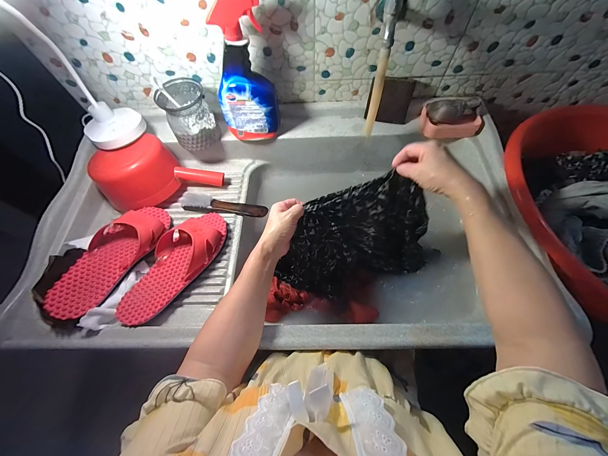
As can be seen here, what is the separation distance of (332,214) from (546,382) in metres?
0.361

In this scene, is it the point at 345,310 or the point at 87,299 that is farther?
the point at 345,310

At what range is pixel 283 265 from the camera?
58.0cm

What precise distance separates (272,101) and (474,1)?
41.9 centimetres

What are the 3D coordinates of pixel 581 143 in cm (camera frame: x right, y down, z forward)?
(67.8, -20.6, 62.9)

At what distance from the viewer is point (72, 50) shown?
538 mm

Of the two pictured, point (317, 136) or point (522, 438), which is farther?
point (317, 136)

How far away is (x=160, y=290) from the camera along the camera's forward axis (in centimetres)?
48.9

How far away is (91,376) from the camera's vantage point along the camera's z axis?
105.1 centimetres

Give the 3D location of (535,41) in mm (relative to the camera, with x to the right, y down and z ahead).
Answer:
(482, -388, 536)

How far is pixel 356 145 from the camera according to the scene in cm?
66.6

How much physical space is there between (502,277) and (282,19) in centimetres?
57.3

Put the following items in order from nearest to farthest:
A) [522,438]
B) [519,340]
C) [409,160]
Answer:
[522,438], [519,340], [409,160]

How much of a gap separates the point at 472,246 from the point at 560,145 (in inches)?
21.95

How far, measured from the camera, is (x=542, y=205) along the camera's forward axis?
581mm

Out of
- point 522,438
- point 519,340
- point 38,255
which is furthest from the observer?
point 38,255

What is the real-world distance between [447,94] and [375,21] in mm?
269

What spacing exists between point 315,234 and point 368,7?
0.436 metres

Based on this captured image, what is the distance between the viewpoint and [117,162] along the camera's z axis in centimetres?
55.8

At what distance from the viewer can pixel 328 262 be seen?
588 mm

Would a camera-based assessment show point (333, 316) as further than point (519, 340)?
Yes

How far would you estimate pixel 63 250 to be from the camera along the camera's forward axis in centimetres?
51.9

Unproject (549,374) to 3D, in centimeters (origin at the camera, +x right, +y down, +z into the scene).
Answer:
(21.8, 13.0, 22.9)
